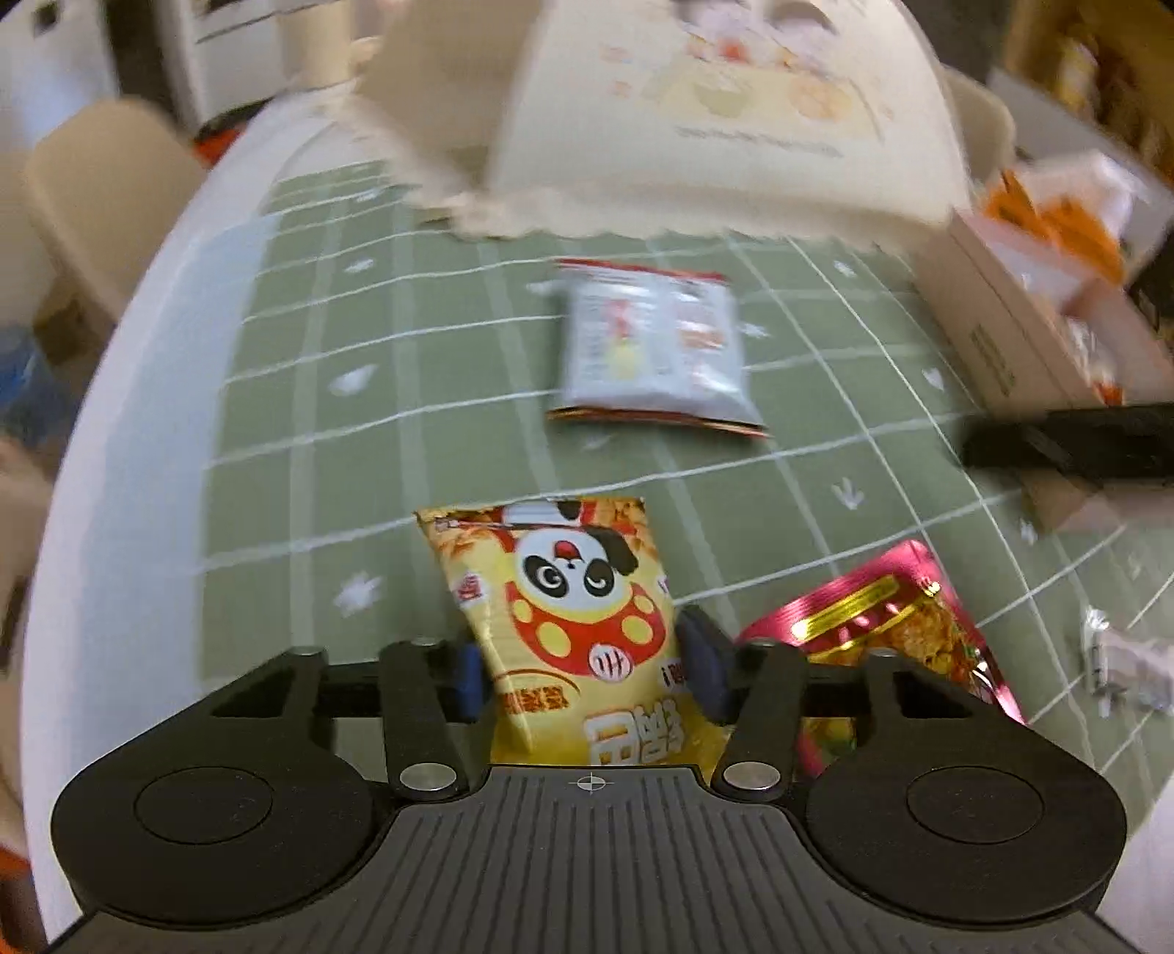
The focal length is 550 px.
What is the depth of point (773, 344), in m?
0.26
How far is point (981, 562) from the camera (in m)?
0.19
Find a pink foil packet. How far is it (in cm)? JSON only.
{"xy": [896, 624], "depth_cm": 16.8}
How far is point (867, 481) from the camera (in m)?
0.21
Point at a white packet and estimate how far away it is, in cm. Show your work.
Position in the image: (652, 345)
Edges: (562, 336), (744, 355)
Size in pixels = sqrt((744 - 562)^2 + (355 - 336)^2) = 183 px
Actual size: about 8.0 cm
Depth = focal length * actual size / size in pixels = 550 * 8.0 / 183 = 24.0 cm
